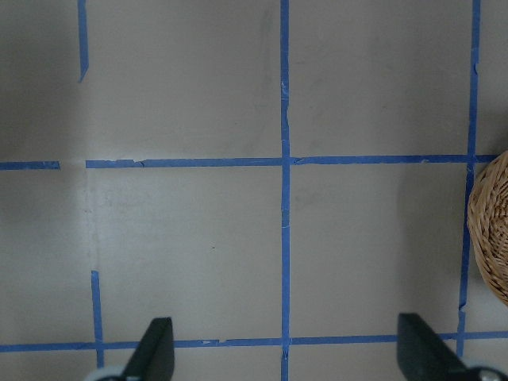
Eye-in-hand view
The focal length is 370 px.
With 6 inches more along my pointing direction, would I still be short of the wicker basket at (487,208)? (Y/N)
Y
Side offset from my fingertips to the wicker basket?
right by 9.4 inches
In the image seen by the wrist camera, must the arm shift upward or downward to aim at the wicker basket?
up
